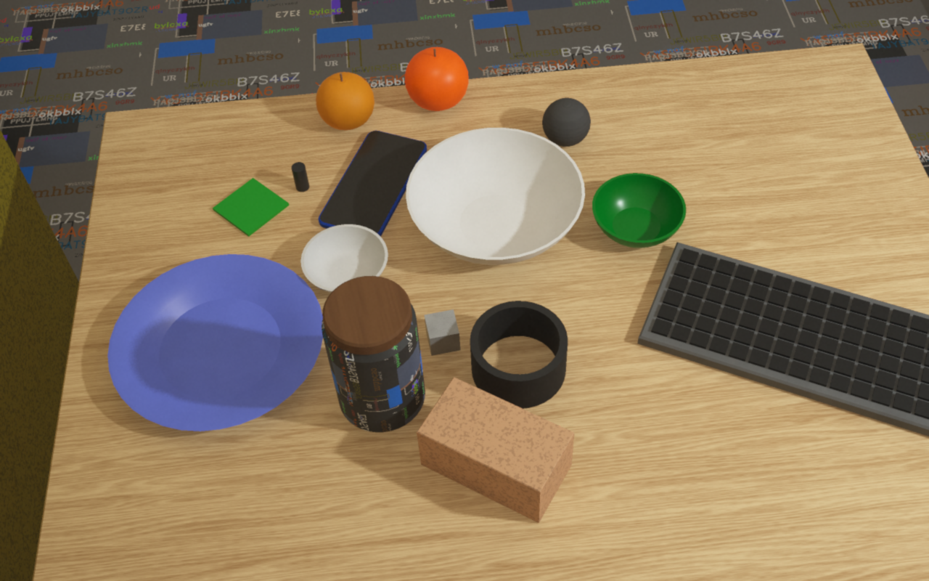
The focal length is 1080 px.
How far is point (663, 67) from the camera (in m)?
1.296
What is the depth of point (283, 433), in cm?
100.7
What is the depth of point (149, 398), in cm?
102.0
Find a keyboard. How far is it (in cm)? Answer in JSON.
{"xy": [794, 335], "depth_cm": 103.3}
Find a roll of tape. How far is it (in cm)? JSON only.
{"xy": [519, 325], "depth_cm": 105.1}
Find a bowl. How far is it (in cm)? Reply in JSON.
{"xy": [495, 195], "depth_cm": 117.4}
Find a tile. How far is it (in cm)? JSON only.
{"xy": [250, 207], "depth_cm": 117.7}
